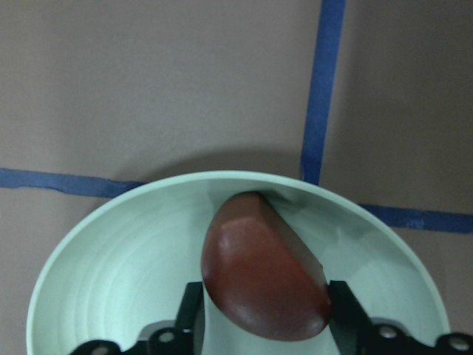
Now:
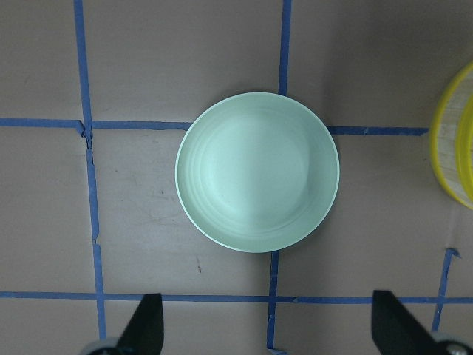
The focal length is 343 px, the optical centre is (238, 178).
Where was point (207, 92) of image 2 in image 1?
[119, 104]
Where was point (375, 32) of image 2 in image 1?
out of view
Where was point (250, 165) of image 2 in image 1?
hidden
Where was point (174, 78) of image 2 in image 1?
[33, 60]
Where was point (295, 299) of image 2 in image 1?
out of view
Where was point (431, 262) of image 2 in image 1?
out of view
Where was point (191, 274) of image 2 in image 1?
out of view
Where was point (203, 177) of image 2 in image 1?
[107, 309]
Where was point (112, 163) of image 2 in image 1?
out of view
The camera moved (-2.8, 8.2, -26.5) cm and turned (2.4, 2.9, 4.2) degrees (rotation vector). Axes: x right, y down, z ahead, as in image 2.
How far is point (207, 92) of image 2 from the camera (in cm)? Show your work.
Same point in image 1: (119, 104)
Lens distortion: small
Without the rotation = (119, 104) rotated by (-2.4, -2.9, -4.2) degrees = (96, 127)
Shift in x = 96 - 207 = -111 px
Pixels from centre = 96 - 238 = -142 px
Depth = (focal length × move right - pixels from centre × move ahead) / shift = (343 × (-2.8) - (-142) × (-26.5)) / (-111) = (-960.4 - 3763) / (-111) = -4723.4 / (-111) = 42.6 cm
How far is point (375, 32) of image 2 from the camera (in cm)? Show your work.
Same point in image 1: out of view, so can't triangulate
Estimated depth ≈ 40.6 cm
